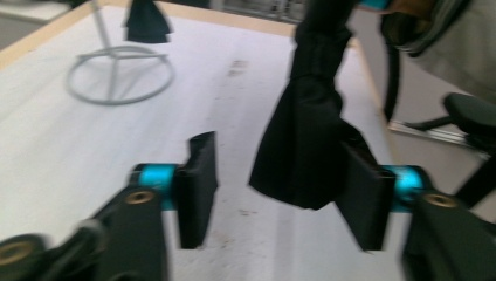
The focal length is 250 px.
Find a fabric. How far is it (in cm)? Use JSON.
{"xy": [149, 29], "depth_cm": 28.0}
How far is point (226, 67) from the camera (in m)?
0.393
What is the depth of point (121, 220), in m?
0.061
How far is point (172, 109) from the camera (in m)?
0.315
